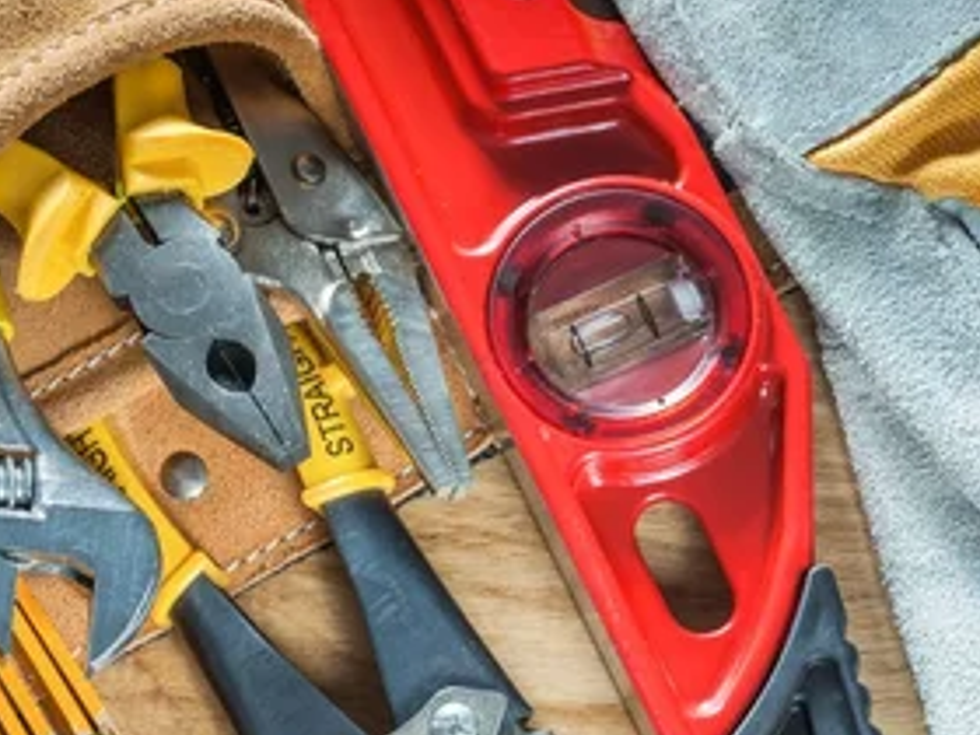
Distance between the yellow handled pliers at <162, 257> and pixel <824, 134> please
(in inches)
4.6 inches
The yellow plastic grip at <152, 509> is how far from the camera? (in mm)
658 millimeters
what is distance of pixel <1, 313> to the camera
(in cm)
62.9 centimeters
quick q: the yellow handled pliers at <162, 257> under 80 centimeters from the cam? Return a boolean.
True
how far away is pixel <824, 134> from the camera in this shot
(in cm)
65.0 centimeters
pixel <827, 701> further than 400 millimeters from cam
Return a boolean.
True
